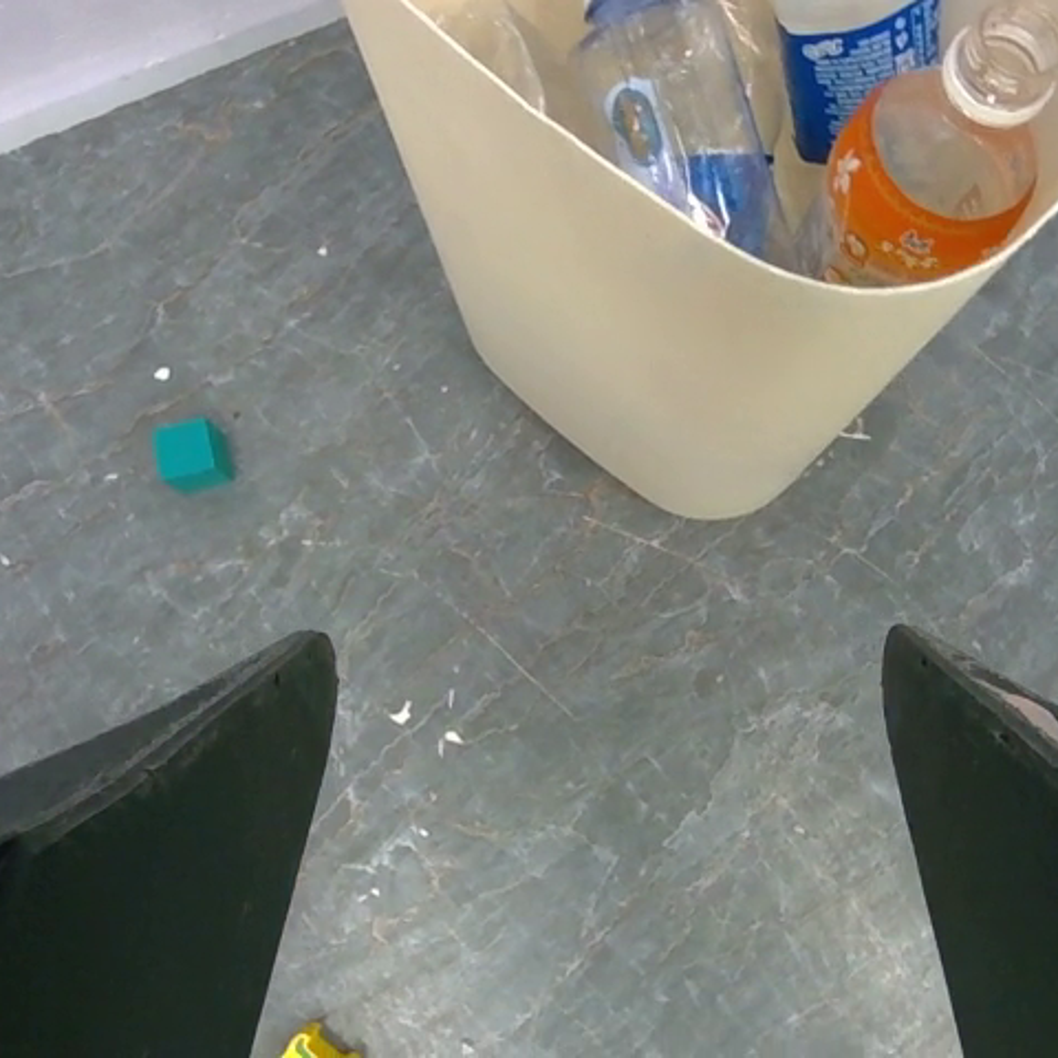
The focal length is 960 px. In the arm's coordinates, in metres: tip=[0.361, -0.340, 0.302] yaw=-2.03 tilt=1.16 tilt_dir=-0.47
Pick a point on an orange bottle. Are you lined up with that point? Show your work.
Orange bottle: at (924, 177)
Going straight down, the gripper lands at: (593, 748)
Gap right in the image ≈ 0.100 m
Gap up in the image ≈ 0.157 m
Image right, in the arm's axes = (cos(yaw), sin(yaw)) = (cos(-2.03), sin(-2.03)) = (-0.443, -0.896)
Image up, in the arm's axes = (-sin(yaw), cos(yaw)) = (0.896, -0.443)
Move = gap right × image right + gap up × image up = 0.100 × (-0.443, -0.896) + 0.157 × (0.896, -0.443) = (0.096, -0.159) m
New position = tip + move = (0.361, -0.340) + (0.096, -0.159) = (0.457, -0.499) m
Distance to move = √(0.096² + (-0.159)²) = 0.186 m
Lined up (within 0.02 m)? 0.186 ≥ 0.02, so no
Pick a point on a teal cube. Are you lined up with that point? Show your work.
Teal cube: at (192, 455)
Going straight down, the gripper lands at: (593, 748)
Gap right in the image ≈ -0.178 m
Gap up in the image ≈ 0.127 m
Image right, in the arm's axes = (cos(yaw), sin(yaw)) = (cos(-2.03), sin(-2.03)) = (-0.443, -0.896)
Image up, in the arm's axes = (-sin(yaw), cos(yaw)) = (0.896, -0.443)
Move = gap right × image right + gap up × image up = -0.178 × (-0.443, -0.896) + 0.127 × (0.896, -0.443) = (0.193, 0.103) m
New position = tip + move = (0.361, -0.340) + (0.193, 0.103) = (0.554, -0.237) m
Distance to move = √(0.193² + 0.103²) = 0.219 m
Lined up (within 0.02 m)? 0.219 ≥ 0.02, so no
